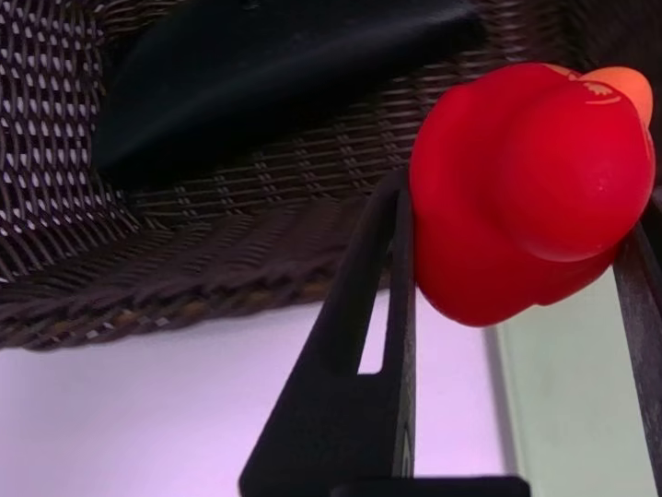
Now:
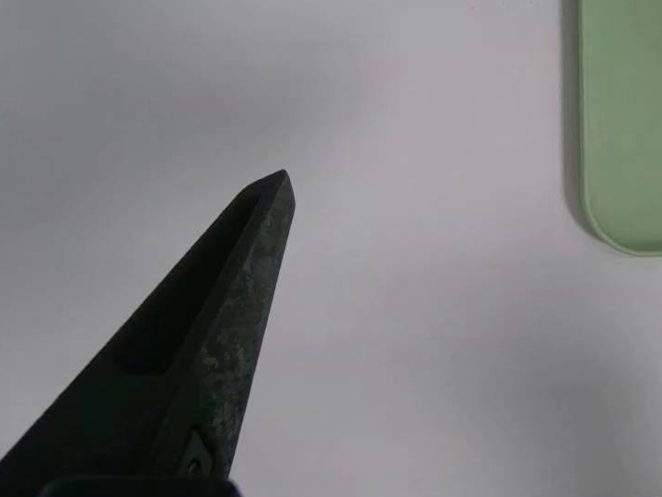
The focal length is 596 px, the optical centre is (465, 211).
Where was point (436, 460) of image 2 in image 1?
out of view
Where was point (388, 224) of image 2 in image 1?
out of view
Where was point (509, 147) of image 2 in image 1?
out of view
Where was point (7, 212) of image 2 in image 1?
out of view
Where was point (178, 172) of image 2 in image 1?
out of view
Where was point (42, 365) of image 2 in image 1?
out of view
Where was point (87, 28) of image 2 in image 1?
out of view
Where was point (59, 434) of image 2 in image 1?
on the gripper
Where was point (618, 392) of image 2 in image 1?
out of view
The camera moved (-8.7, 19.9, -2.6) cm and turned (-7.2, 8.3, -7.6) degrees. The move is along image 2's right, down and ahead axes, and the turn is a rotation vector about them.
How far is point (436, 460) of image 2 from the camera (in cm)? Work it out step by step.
Match in image 1: out of view, so can't triangulate
Estimated depth: about 32.0 cm
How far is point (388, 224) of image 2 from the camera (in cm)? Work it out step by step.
Match in image 1: out of view, so can't triangulate
Estimated depth: about 31.4 cm
